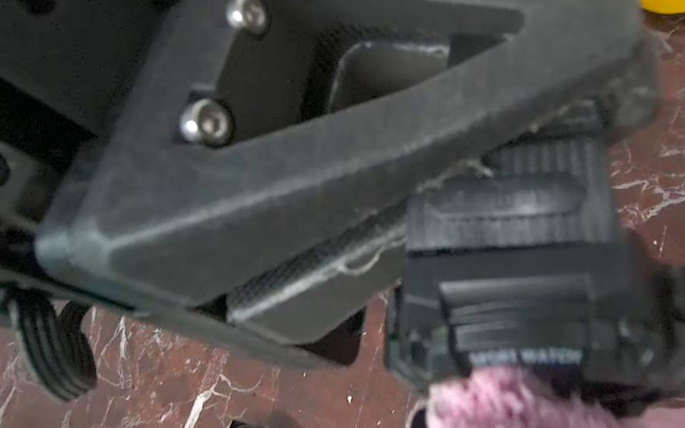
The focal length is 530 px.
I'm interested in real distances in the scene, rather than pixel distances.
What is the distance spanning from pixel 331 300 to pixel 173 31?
5.1 cm

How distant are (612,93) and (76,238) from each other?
7.6 cm

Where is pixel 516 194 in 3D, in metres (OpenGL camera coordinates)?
(0.024, 0.002, -0.069)

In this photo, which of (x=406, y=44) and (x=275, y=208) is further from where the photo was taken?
(x=406, y=44)

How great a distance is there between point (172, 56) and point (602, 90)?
0.223ft

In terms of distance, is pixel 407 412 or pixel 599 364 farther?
pixel 407 412

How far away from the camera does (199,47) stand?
0.294 feet

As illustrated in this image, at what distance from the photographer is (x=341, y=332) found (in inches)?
4.92

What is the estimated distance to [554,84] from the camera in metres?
0.063

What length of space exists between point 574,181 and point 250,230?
4.5cm

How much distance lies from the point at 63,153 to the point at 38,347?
5.3 cm

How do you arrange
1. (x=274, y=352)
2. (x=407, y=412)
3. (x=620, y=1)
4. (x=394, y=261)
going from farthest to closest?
1. (x=407, y=412)
2. (x=274, y=352)
3. (x=394, y=261)
4. (x=620, y=1)

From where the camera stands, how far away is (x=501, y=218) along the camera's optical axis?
7.0cm

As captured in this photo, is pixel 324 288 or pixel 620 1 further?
pixel 324 288

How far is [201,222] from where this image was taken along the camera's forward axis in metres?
0.077

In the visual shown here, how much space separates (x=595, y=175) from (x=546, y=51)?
0.017 meters

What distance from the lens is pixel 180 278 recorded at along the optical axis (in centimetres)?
8.6

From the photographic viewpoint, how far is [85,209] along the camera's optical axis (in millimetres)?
83

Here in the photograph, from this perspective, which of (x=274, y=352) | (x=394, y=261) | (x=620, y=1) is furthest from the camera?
(x=274, y=352)

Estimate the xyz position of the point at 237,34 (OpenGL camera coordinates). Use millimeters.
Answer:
(-17, 28, -90)

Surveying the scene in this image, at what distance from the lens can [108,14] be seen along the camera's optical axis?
0.310 feet

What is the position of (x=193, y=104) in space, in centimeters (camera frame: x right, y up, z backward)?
(-2.2, 1.6, -8.4)

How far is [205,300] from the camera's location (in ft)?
0.299
